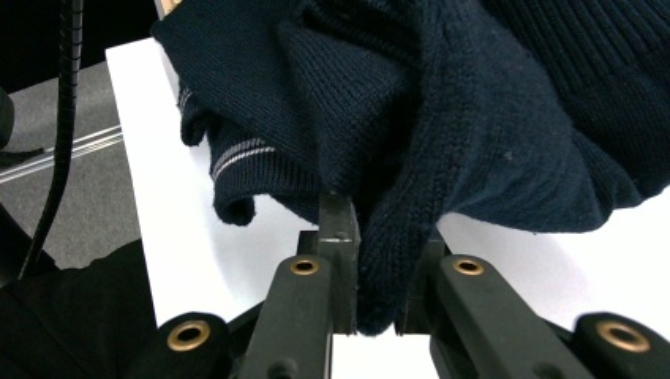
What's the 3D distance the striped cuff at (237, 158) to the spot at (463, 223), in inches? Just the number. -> 8
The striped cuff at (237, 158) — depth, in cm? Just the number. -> 12
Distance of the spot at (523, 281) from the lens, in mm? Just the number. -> 227
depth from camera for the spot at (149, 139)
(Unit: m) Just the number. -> 0.32
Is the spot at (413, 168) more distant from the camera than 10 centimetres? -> nope
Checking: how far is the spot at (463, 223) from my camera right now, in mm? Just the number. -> 253
